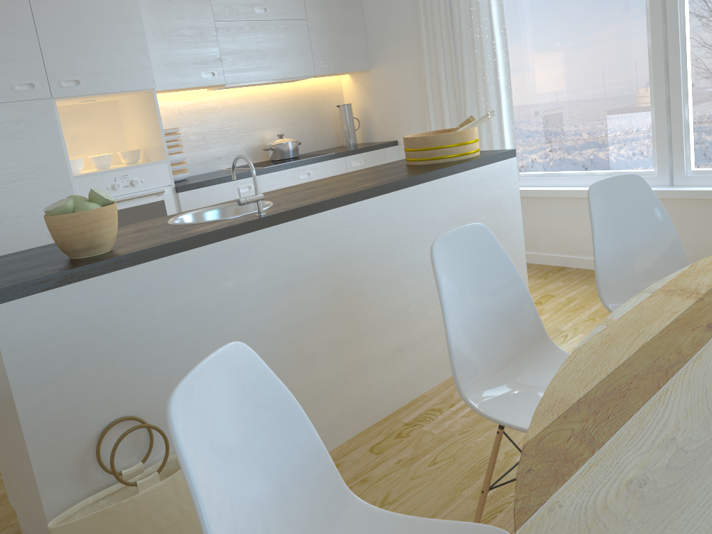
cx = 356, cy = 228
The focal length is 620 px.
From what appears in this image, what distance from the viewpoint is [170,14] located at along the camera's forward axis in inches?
155

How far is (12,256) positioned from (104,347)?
1.85 feet

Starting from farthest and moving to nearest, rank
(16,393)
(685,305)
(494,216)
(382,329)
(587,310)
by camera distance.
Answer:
(587,310), (494,216), (382,329), (16,393), (685,305)

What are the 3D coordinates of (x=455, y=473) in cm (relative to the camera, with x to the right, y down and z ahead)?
(34, 84, 211)

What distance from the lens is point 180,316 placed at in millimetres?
1920

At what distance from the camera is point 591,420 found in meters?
0.99

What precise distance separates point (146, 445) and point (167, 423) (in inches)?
42.9

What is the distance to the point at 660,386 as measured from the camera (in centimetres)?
107

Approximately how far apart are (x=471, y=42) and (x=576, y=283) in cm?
178

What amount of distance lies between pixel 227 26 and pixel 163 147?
40.8 inches

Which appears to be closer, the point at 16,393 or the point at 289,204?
the point at 16,393

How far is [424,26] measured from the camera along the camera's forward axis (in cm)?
455

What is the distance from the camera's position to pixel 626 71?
3.71 m

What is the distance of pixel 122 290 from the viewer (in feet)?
5.88

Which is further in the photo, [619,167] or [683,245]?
[619,167]

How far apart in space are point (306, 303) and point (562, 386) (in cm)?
126

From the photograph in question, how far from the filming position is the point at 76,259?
1.84 m

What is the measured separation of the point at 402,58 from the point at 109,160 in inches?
92.5

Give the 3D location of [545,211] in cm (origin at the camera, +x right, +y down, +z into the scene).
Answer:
(131, -11, 424)

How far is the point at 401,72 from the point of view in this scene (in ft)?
16.1

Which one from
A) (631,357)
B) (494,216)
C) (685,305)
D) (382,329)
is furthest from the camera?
(494,216)

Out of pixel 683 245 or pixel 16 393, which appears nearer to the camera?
pixel 16 393

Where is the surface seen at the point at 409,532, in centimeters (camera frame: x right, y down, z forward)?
(10, 58, 118)
